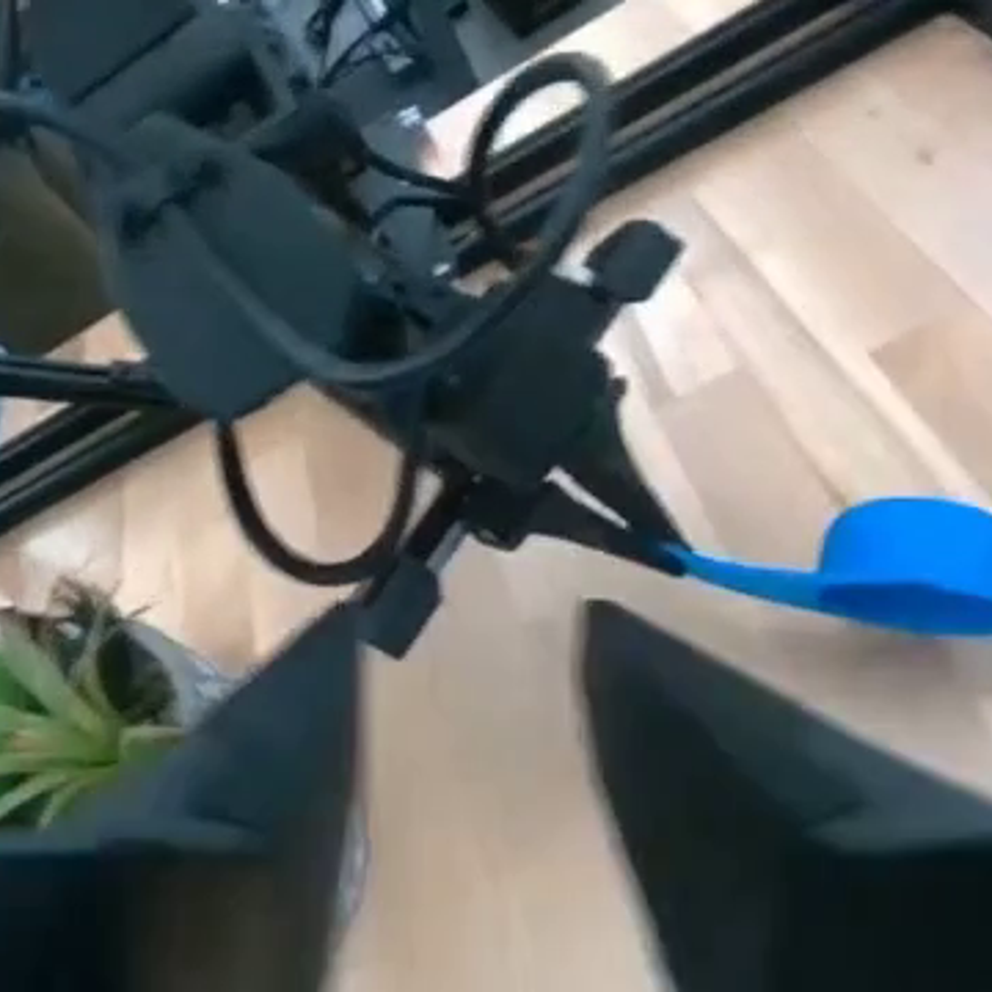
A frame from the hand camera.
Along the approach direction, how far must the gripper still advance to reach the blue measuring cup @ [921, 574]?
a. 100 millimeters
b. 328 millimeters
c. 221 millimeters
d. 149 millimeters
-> d
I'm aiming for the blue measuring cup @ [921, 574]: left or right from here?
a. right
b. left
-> a
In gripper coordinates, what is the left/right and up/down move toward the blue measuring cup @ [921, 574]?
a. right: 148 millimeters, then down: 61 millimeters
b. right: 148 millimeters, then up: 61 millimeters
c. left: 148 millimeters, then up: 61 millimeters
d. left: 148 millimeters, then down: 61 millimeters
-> a
